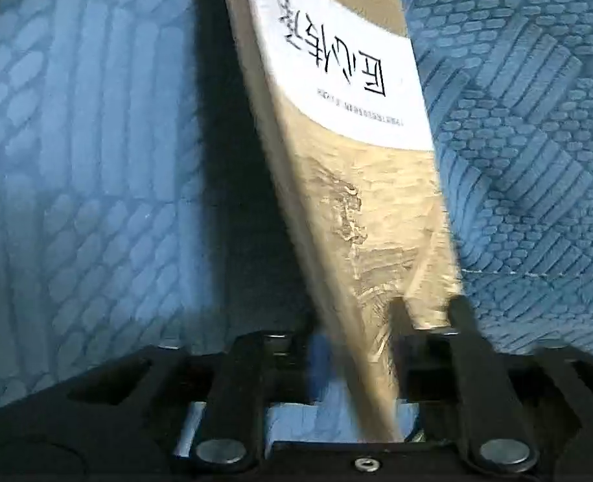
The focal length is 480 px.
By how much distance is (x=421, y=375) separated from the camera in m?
0.103

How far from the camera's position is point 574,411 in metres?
0.065

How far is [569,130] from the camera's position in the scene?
0.963 ft

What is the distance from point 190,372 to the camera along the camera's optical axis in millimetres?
96

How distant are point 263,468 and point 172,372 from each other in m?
0.033

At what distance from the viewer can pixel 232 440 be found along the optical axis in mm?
68

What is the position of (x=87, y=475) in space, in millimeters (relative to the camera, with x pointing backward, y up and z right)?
(-57, -32, -29)

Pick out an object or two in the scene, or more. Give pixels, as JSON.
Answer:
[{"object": "thin book", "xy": [341, 70]}]

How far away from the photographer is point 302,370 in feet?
0.342

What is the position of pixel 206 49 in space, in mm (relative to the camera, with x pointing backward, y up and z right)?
(-184, 76, -38)

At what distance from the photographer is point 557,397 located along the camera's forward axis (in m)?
0.074

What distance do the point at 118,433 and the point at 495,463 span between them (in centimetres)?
5.5

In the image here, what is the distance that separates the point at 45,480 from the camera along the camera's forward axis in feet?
0.178
